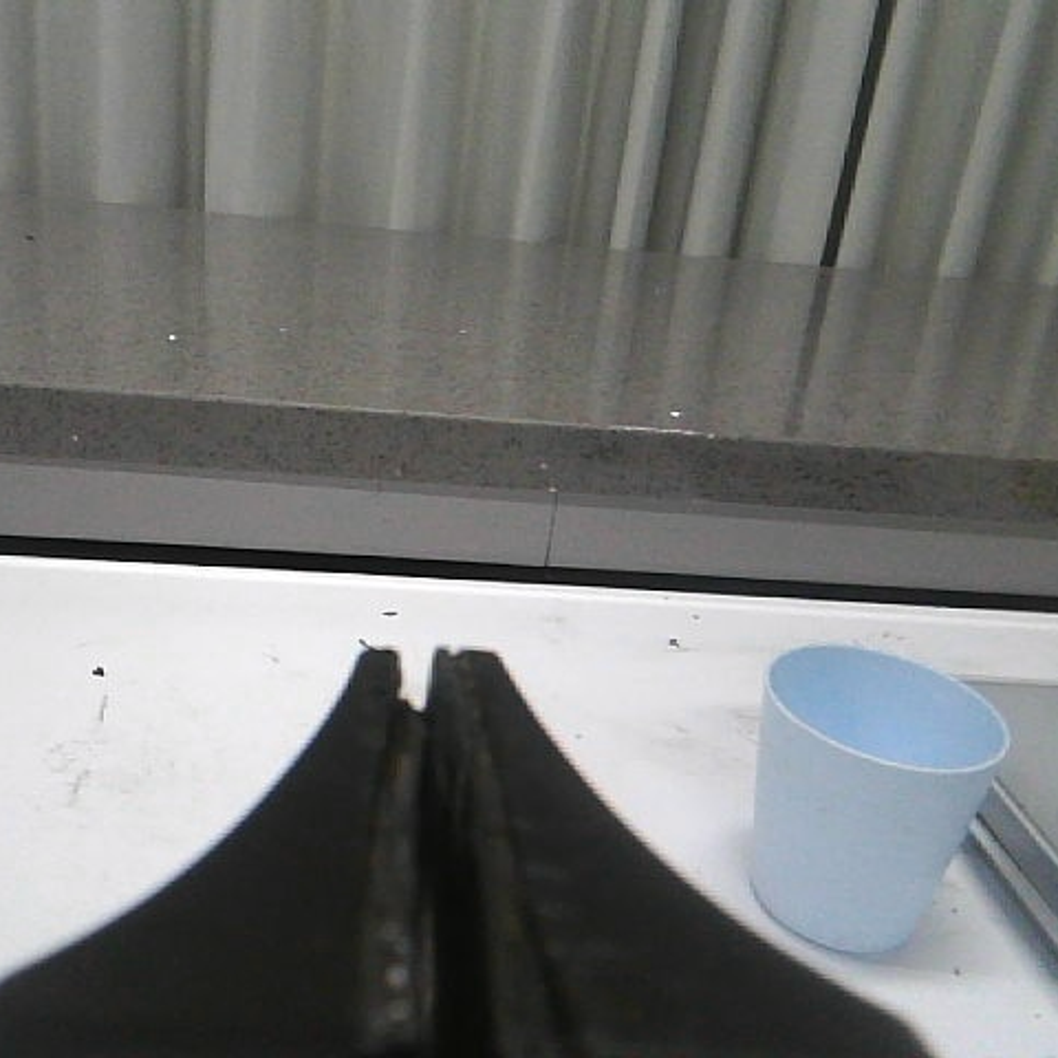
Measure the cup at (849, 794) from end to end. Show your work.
Real size ≈ 10.3 cm
Edges: (788, 930), (909, 663)
Apparent size = √((909 - 788)² + (930 - 663)²) = 293 px
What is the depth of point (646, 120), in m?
0.982
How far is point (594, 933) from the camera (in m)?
0.064
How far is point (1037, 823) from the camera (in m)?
0.387
